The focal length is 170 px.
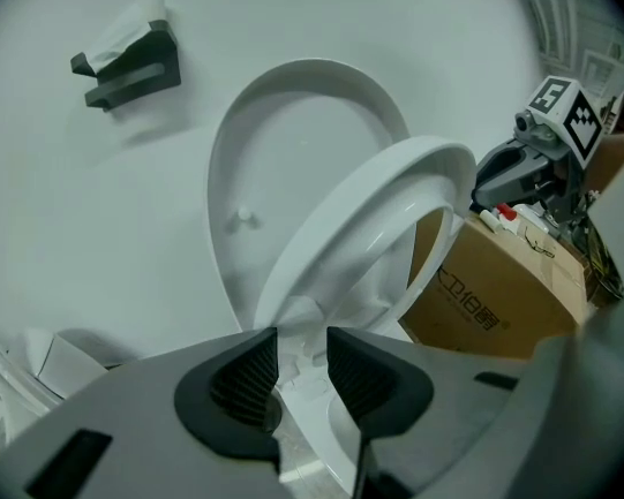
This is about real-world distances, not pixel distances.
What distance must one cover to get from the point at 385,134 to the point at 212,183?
0.892 ft

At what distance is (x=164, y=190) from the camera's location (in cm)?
30.1

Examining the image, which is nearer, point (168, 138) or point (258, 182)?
point (258, 182)

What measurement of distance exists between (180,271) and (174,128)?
382 millimetres

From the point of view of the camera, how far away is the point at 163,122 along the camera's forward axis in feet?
0.732

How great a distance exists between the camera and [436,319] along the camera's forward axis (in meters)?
0.701

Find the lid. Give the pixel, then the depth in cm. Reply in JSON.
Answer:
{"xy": [280, 134], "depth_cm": 18.3}

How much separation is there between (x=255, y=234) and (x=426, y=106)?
24.96 inches

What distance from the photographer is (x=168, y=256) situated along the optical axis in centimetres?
39.4

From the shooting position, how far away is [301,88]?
16.4cm

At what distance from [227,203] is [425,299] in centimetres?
89.9

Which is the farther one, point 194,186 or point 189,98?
point 194,186

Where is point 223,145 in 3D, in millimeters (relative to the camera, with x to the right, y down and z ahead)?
(-85, -100, 141)

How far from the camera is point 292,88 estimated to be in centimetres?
15.9

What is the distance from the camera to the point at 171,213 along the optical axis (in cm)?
33.7

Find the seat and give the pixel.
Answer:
(378, 214)

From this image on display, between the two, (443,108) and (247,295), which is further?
(443,108)

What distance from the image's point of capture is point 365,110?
0.708ft

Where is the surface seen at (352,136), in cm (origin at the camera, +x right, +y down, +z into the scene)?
(6.2, -16.8, 22.9)
